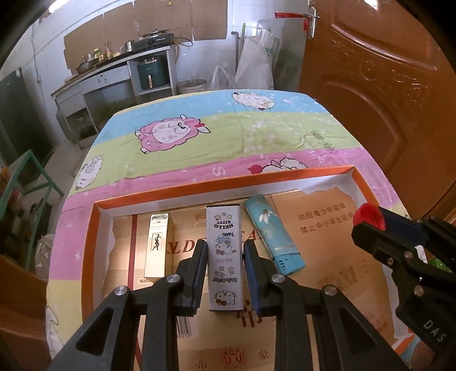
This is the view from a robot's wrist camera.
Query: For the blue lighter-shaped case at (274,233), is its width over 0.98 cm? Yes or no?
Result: Yes.
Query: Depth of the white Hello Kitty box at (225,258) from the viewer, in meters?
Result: 0.116 m.
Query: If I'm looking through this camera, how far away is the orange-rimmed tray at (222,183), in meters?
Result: 0.160 m.
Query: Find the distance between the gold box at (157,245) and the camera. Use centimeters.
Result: 13.4 cm.
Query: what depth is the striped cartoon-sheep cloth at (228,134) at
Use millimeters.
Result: 256 mm.
